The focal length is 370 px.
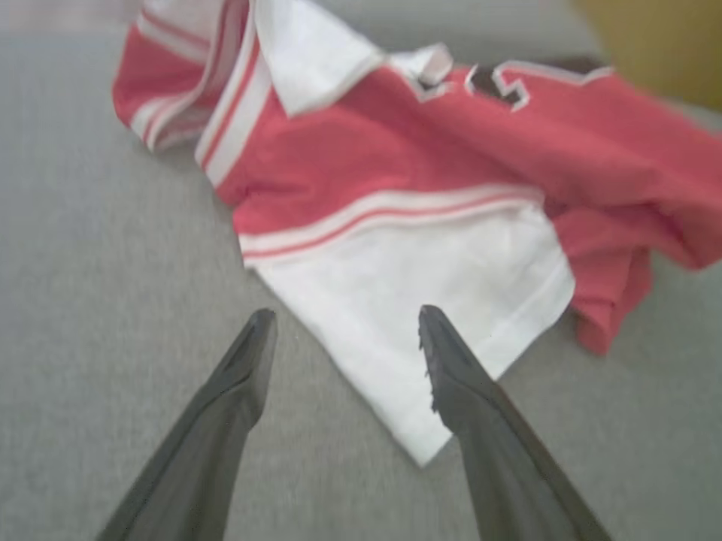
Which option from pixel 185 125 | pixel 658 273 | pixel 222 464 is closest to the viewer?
pixel 222 464

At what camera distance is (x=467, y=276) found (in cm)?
17.8

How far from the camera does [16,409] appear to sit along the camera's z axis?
0.129 m

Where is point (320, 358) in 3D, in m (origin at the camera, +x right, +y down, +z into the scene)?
(-0.019, 0.040, 0.166)

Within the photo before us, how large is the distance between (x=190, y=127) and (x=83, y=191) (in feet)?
0.223

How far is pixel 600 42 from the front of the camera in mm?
663

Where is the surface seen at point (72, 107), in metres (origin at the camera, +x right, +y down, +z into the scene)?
(-0.184, -0.104, 0.225)

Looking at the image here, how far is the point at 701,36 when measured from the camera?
0.564 meters

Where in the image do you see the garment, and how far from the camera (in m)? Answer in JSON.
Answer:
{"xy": [429, 173], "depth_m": 0.183}

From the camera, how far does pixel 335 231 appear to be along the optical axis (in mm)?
187

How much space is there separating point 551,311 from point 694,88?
2.335ft

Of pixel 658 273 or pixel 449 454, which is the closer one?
pixel 449 454

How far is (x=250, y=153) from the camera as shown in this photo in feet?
0.568

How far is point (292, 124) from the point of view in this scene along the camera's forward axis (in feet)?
0.551

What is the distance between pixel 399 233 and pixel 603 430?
0.142 m

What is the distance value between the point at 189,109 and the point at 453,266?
0.164 m

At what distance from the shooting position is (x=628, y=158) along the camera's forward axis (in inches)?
6.13

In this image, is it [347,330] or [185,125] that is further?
[185,125]
